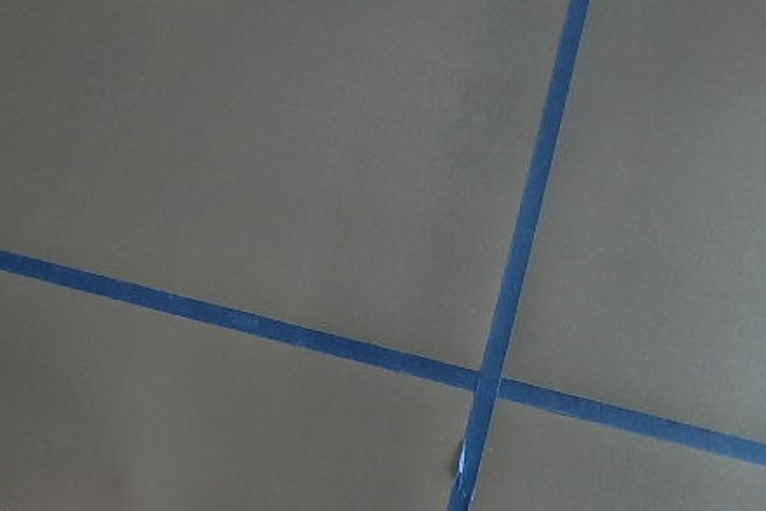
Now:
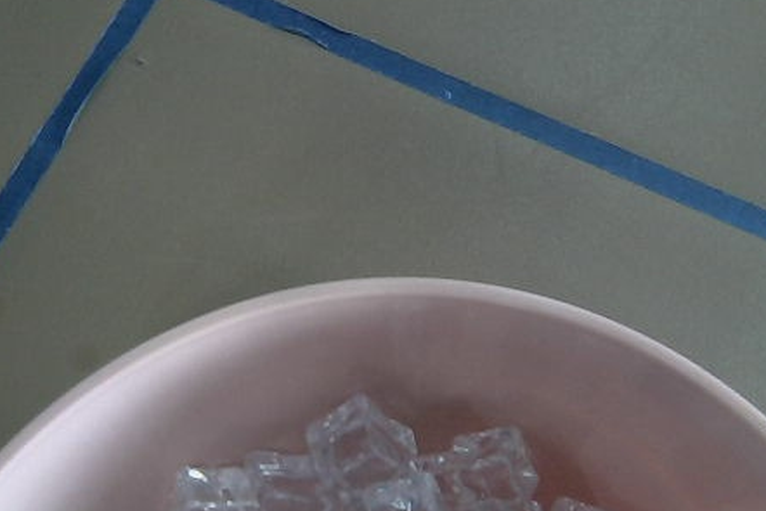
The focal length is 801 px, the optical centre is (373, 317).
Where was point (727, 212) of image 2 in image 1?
[117, 294]
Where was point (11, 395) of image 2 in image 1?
out of view
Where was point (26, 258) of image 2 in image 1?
out of view
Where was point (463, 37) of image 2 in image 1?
out of view
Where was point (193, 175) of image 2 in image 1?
out of view
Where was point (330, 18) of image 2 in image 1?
out of view
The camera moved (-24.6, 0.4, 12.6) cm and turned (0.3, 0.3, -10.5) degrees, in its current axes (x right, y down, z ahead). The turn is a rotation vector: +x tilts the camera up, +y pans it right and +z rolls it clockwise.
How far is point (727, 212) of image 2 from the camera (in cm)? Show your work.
Same point in image 1: (117, 294)
Lens distortion: small
Without the rotation = (117, 294) rotated by (-0.3, -0.3, 10.5) degrees = (121, 251)
Shift in x = 121 - 727 = -606 px
Pixels from centre = 121 - 373 = -252 px
Depth = (focal length * move right - pixels from centre * move ahead) / shift = (801 * (-24.6) - (-252) * 12.6) / (-606) = (-19704.6 - (-3175.2)) / (-606) = -16529.4 / (-606) = 27.3 cm
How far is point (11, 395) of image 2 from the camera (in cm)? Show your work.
Same point in image 1: out of view, so can't triangulate
Estimated depth: about 25.3 cm
